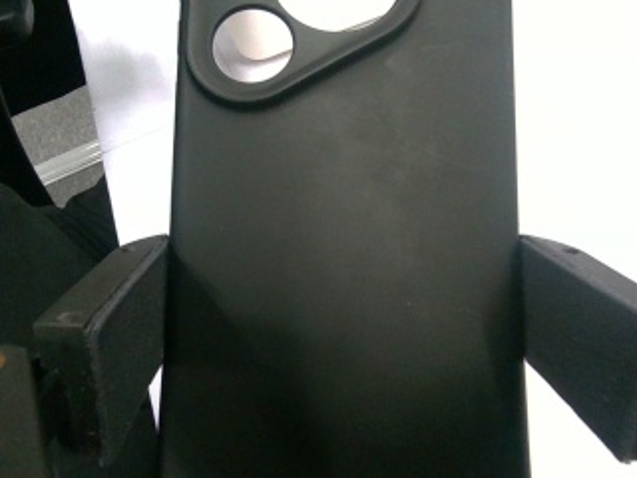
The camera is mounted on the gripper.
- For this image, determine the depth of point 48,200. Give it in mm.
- approximately 471 millimetres
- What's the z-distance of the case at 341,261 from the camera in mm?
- approximately 81 millimetres
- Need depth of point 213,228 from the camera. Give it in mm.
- approximately 82 millimetres
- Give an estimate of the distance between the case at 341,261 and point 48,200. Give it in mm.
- approximately 498 millimetres
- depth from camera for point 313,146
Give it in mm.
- approximately 82 millimetres
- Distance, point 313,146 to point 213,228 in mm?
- approximately 24 millimetres
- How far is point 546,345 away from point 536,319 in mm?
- approximately 5 millimetres
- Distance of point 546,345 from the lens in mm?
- approximately 81 millimetres
